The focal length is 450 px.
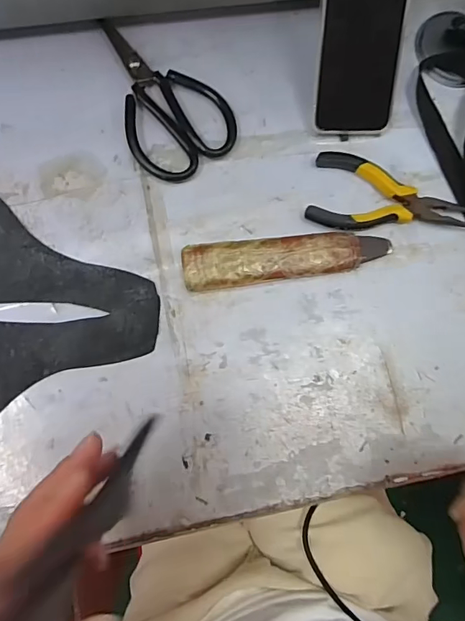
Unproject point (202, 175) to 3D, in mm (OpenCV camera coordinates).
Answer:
(-28, -127, 419)

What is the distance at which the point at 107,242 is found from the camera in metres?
0.405

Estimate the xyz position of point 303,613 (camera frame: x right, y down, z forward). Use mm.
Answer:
(72, 305, 450)

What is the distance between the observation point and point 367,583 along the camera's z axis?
0.463 meters

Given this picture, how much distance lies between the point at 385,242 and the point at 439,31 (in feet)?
0.769

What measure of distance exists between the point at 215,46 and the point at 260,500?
0.429m

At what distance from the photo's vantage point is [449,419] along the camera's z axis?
0.406m

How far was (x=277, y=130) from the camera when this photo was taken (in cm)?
42.9

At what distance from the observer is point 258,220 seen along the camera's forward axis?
41.8 centimetres

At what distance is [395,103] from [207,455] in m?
0.382

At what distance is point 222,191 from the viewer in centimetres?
41.8

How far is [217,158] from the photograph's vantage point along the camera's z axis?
0.423 meters

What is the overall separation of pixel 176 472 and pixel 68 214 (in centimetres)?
24.8

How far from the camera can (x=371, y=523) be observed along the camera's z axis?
465 mm

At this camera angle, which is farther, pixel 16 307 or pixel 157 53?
pixel 157 53

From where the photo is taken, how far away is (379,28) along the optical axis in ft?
1.291

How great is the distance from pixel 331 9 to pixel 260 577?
557 mm

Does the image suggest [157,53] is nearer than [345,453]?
No

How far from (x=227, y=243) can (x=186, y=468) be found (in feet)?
0.650

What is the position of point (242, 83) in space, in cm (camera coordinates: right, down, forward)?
(1.0, -22.3, 44.0)
